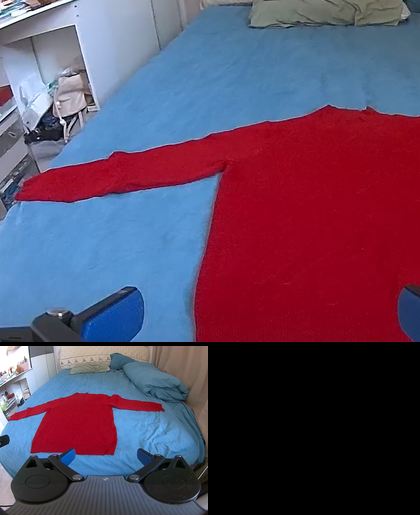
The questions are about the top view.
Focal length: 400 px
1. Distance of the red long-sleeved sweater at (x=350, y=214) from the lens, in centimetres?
52.6 cm
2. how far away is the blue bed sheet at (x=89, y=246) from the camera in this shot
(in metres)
0.565 m
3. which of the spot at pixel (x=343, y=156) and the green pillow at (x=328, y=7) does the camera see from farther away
the green pillow at (x=328, y=7)
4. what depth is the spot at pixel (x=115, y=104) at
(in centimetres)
101.1 cm
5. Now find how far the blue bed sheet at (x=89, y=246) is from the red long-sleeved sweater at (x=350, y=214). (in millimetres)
384 mm
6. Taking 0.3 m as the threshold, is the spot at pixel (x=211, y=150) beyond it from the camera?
yes
